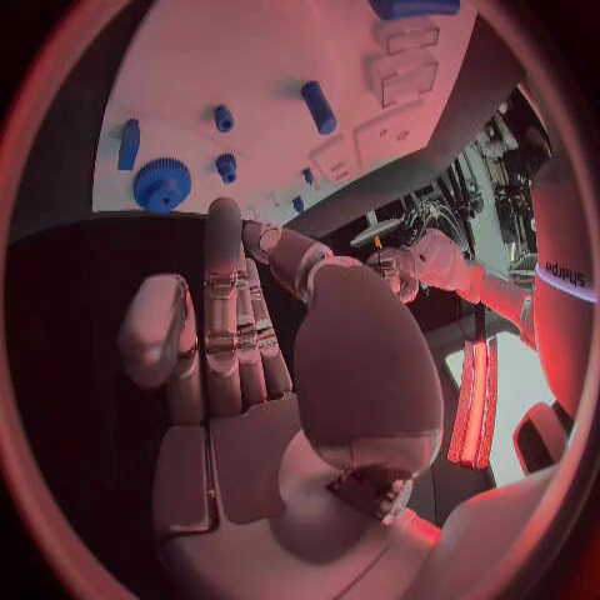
more remote of the disc at (160, 185) and the spot at pixel (338, 201): The spot at pixel (338, 201)
far object the spot at pixel (410, 211) vs the spot at pixel (330, 205): The spot at pixel (410, 211)
larger camera distance the spot at pixel (224, 125) or the spot at pixel (289, 191): The spot at pixel (289, 191)
